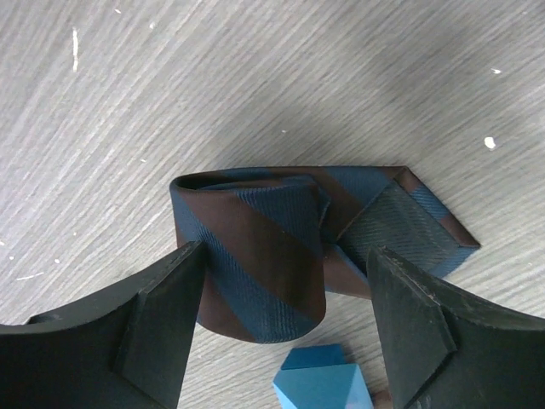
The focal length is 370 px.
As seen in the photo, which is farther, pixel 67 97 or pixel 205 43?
pixel 67 97

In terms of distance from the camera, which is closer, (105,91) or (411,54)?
(411,54)

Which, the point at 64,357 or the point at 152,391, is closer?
the point at 64,357

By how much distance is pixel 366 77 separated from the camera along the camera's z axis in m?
0.168

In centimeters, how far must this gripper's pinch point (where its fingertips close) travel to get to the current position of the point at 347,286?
5.9

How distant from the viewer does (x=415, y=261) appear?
0.174 metres

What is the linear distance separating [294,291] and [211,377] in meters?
0.153

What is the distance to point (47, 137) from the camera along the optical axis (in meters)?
0.264

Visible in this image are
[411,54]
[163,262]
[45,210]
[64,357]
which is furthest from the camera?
[45,210]

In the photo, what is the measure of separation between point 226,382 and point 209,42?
0.711 feet

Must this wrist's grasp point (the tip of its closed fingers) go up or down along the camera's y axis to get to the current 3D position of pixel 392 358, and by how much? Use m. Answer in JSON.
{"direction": "down", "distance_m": 0.030}

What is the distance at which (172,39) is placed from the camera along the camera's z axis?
0.204 metres

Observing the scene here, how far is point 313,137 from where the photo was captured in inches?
7.32

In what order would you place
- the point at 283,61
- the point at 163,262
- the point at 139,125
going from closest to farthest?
the point at 163,262
the point at 283,61
the point at 139,125

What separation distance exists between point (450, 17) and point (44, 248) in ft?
1.034

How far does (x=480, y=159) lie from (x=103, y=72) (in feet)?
0.712

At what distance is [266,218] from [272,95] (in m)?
0.079

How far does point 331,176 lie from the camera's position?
0.181m

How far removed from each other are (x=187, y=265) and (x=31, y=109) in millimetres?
213

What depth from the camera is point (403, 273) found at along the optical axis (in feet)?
0.346

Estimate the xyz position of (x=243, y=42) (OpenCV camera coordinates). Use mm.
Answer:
(-15, -83, 188)

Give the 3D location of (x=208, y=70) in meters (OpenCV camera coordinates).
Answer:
(-0.034, -0.072, 0.200)

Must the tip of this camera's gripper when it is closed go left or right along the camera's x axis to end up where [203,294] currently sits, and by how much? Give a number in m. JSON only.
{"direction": "left", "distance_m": 0.033}

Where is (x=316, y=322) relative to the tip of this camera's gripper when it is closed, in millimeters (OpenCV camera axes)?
(14, 30, 3)

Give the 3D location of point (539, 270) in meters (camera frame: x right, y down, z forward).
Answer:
(0.120, 0.030, 0.158)

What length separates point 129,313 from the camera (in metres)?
0.084

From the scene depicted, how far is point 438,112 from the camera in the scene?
16.0cm
